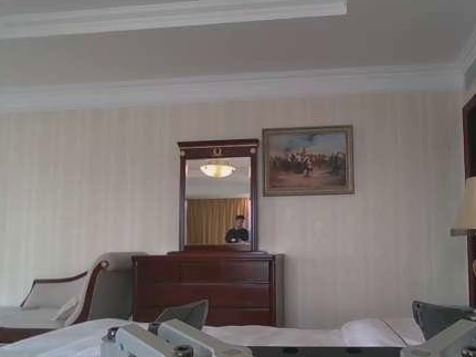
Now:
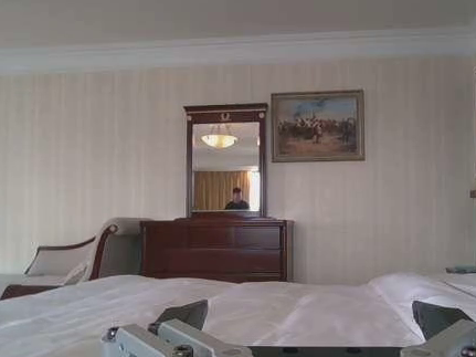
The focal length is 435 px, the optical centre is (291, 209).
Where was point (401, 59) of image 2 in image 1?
[389, 94]
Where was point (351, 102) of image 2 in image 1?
[341, 137]
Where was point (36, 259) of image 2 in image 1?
[32, 291]
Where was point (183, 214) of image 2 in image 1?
[176, 248]
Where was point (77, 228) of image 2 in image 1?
[73, 261]
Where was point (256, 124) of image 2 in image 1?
[248, 159]
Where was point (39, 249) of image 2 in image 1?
[35, 282]
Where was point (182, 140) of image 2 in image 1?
[176, 176]
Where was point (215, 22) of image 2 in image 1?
[207, 62]
